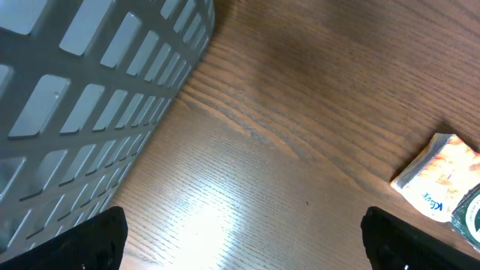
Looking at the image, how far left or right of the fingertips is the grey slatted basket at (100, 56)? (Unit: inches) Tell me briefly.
Should be 2.6in to the left.
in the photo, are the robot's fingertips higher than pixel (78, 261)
Yes.
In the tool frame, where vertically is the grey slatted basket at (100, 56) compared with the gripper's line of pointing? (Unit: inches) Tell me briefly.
2.2in up in the wrist view.
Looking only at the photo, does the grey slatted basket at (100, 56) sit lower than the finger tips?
No.
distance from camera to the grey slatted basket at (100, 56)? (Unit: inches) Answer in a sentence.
I'd say 4.5in.
